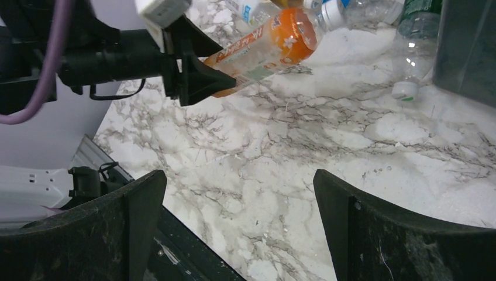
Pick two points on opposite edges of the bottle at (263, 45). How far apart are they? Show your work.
True size ≈ 5.8 cm
Edge pixels: (254, 30), (279, 70)
Size in the image = sqrt((279 - 254)^2 + (70 - 30)^2) = 47 px
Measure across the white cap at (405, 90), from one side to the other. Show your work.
True size ≈ 2.6 cm
Edge pixels: (405, 81), (405, 100)
Size in the image = 100 - 81 = 19 px
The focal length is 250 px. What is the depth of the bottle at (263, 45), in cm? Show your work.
Depth = focal length * true size / size in the image = 250 * 5.8 / 47 = 30.9 cm
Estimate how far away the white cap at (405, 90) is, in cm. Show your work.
Depth = focal length * true size / size in the image = 250 * 2.6 / 19 = 34.2 cm
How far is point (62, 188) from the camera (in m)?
0.472
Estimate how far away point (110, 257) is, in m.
0.090
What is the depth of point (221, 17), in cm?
61.3
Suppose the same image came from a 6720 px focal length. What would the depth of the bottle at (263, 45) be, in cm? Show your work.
Depth = focal length * true size / size in the image = 6720 * 5.8 / 47 = 829.3 cm
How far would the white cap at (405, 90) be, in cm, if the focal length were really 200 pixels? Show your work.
Depth = focal length * true size / size in the image = 200 * 2.6 / 19 = 27.4 cm
